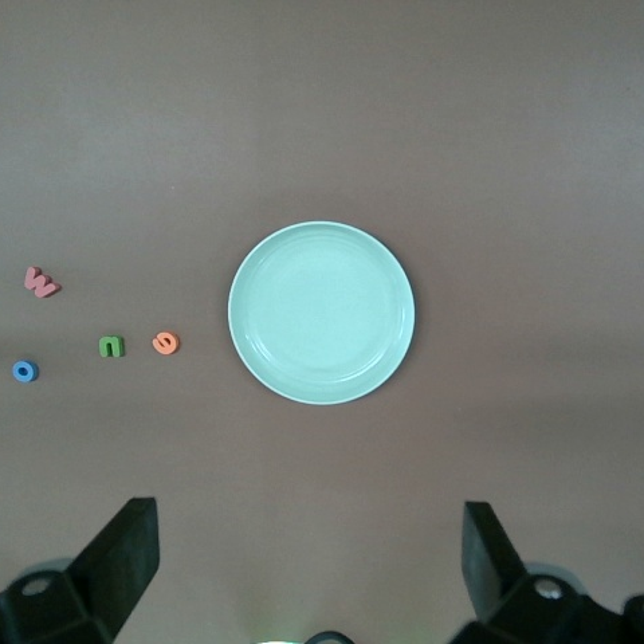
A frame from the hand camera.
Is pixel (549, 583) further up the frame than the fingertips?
No.
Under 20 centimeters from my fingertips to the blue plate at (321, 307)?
No.
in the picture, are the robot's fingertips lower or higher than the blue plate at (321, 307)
Lower.
